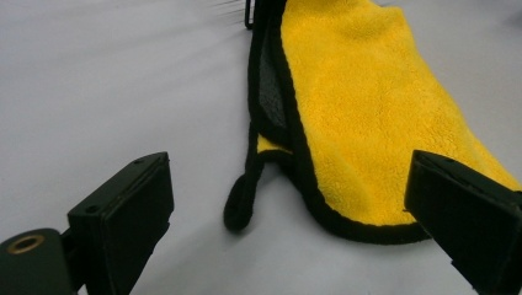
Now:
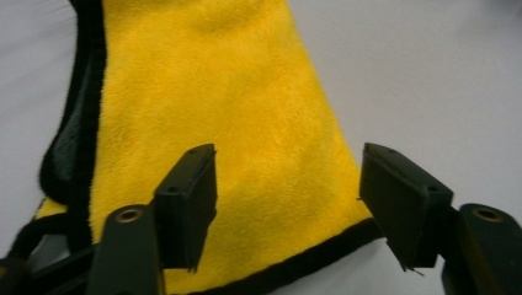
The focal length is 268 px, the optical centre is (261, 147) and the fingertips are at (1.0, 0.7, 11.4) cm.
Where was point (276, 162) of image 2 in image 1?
[432, 141]
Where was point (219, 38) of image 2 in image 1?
[360, 45]
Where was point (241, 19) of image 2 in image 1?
[376, 32]
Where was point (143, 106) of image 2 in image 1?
[315, 84]
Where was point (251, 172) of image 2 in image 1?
[414, 145]
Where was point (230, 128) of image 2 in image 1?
[388, 111]
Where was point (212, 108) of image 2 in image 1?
[370, 94]
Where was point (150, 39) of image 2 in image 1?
[311, 36]
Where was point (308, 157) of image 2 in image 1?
[460, 140]
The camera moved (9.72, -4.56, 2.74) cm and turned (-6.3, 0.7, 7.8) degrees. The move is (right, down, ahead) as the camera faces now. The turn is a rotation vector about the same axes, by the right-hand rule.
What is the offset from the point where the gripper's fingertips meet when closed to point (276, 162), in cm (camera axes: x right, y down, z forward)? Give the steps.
Same point in image 1: (432, 141)
Lens distortion: small
Corrected for the turn = (432, 141) rotated by (6.3, -0.7, -7.8) degrees = (425, 88)
Disparity in x = 425 − 276 = 149 px
Pixels from centre = 425 − 261 = 164 px
Depth = (focal length × move right − pixels from centre × move ahead) ÷ disparity = (268 × 9.72 − 164 × 2.74) ÷ 149 = (2604.96 − 449.36) ÷ 149 = 2155.6 ÷ 149 = 14.5 cm
Right of the camera = (x − centre x) × depth ÷ focal length = (276 − 261) × 14.5 ÷ 268 = 0.8 cm
Down from the camera = (y − centre y) × depth ÷ focal length = (162 − 147) × 14.5 ÷ 268 = 0.8 cm
From the fingertips = (right, down, depth) − fingertips = (0.8, 0.8, 14.5) − (1.0, 0.7, 11.4) = (-0.2, 0.1, 3.1) cm
Is that point where the fingertips would close? no
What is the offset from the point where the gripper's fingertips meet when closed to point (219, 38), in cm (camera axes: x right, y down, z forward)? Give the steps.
Same point in image 1: (360, 45)
Lens distortion: small
Corrected for the turn = (360, 45) rotated by (6.3, -0.7, -7.8) degrees = (344, -3)
Disparity in x = 344 − 219 = 125 px
Pixels from centre = 344 − 261 = 83 px
Depth = (focal length × move right − pixels from centre × move ahead) ÷ disparity = (268 × 9.72 − 83 × 2.74) ÷ 125 = (2604.96 − 227.42) ÷ 125 = 2377.54 ÷ 125 = 19.0 cm
Right of the camera = (x − centre x) × depth ÷ focal length = (219 − 261) × 19.0 ÷ 268 = -3.0 cm
Down from the camera = (y − centre y) × depth ÷ focal length = (38 − 147) × 19.0 ÷ 268 = -7.7 cm
From the fingertips = (right, down, depth) − fingertips = (-3.0, -7.7, 19.0) − (1.0, 0.7, 11.4) = (-4.0, -8.4, 7.6) cm
Is that point where the fingertips would close? no
